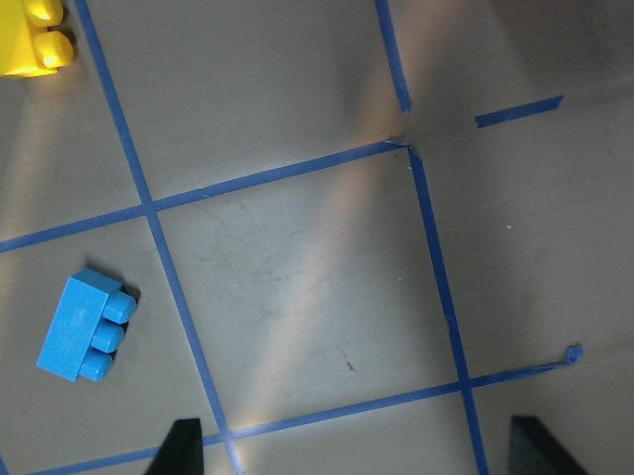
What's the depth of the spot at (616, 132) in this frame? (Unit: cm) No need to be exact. 41
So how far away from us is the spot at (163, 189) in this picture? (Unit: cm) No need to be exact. 44
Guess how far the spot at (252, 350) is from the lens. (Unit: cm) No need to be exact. 47
